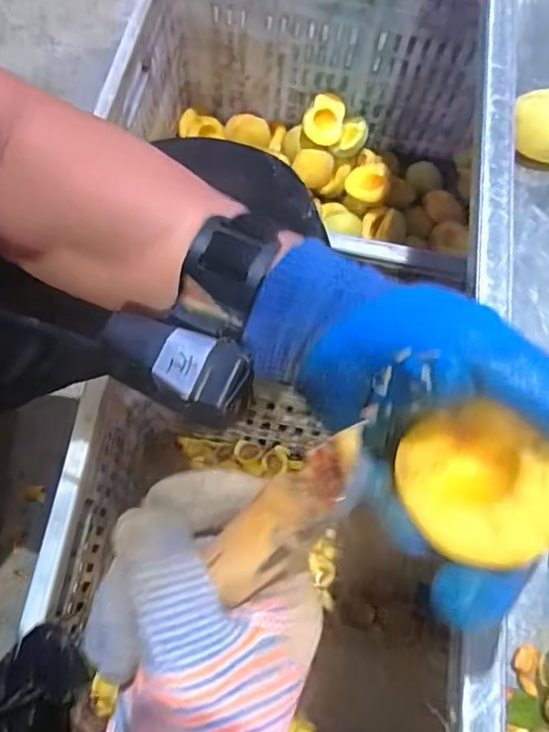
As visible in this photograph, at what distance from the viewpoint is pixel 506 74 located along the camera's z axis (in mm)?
417

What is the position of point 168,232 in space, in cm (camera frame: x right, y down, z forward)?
(-5.0, -6.1, 26.5)

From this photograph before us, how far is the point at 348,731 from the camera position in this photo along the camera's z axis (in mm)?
624

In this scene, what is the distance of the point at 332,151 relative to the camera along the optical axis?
84.0cm

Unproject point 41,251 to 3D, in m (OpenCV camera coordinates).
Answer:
(-0.116, -0.058, 0.285)

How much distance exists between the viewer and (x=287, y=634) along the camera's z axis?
0.21m

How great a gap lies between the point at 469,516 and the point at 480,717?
0.13 meters

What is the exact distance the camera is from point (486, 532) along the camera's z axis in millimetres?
214

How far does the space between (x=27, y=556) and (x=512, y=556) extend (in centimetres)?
65.8

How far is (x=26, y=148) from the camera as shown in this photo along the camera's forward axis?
0.833 ft

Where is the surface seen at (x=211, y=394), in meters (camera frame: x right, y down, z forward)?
(-0.027, 0.010, 0.240)

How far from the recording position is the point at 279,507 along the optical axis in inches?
7.33

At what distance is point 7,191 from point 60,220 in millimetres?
28

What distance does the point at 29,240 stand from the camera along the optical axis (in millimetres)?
281

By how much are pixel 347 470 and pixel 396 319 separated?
72 mm

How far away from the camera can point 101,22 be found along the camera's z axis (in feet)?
3.36

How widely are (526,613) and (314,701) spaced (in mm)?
374

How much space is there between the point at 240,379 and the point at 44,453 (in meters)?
0.57
